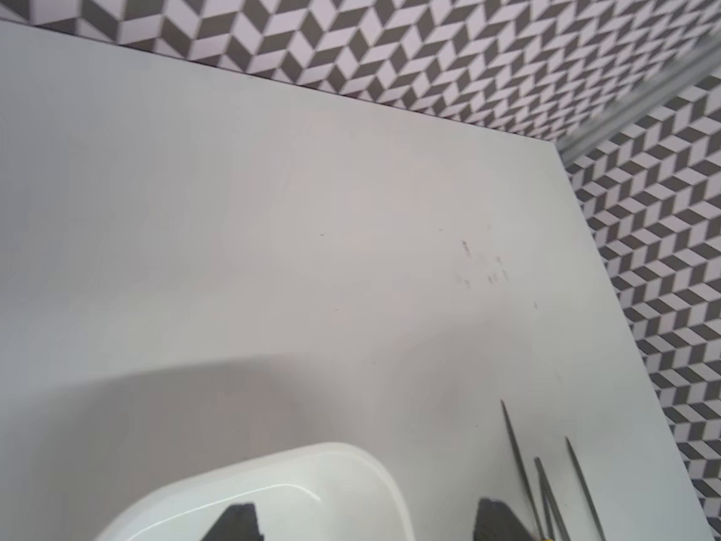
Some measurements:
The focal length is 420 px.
> Find the distance between the point at <218, 490> and the camera. Use a full sentence.
Looking through the camera, the point at <218, 490> is about 24.0 cm away.
> Find the distance between the point at <421, 504> and the camera. Use a full sentence.
Looking through the camera, the point at <421, 504> is about 34.2 cm away.
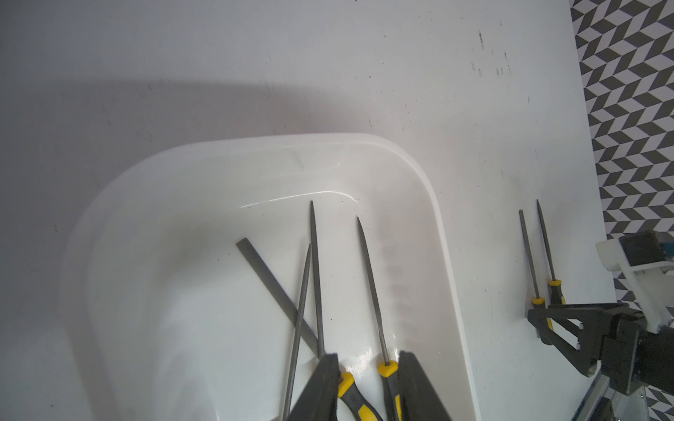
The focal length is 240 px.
> Find the distance between the point at <552, 279> and the camera. Use a full sentence.
Looking through the camera, the point at <552, 279> is about 36.7 cm away.
> Find the distance between the point at <70, 186> and the camera. Use a full sentence.
Looking through the camera, the point at <70, 186> is about 12.6 cm away.
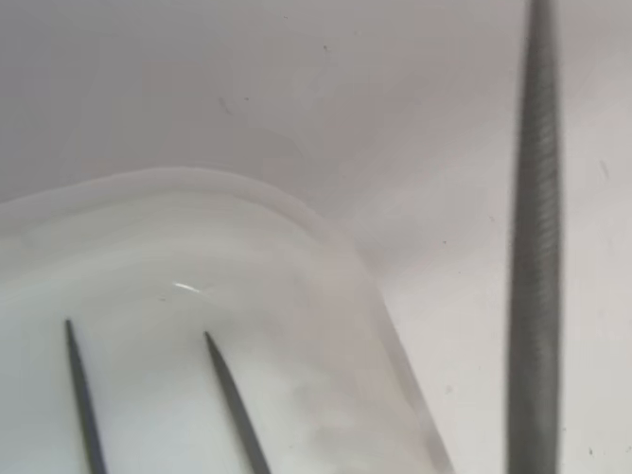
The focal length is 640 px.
> Find the distance between the point at <214, 2> and the camera. Use a full sentence.
Looking through the camera, the point at <214, 2> is about 26.2 cm away.
> Find the distance between the point at <65, 410> and the camera. Use a full sentence.
Looking through the camera, the point at <65, 410> is about 22.1 cm away.
